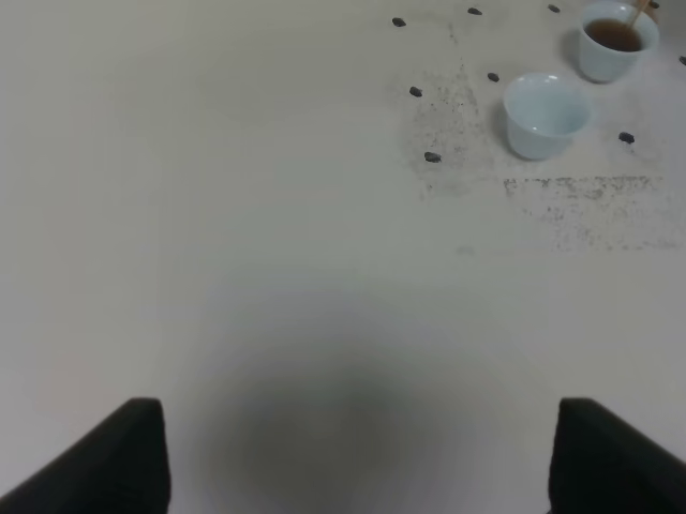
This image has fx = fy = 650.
- Depth estimate for the surface at (297, 494), please. Measure in m. Number only.
= 0.303
- Need depth of the surface at (172, 224) from the camera. Measure in m. Number only.
= 0.383
- Depth comparison between the surface at (188, 317) and the surface at (635, 49): which is farther?
= surface at (635, 49)
- What depth does the camera see the surface at (213, 296) at (m)? Number only.
= 0.358
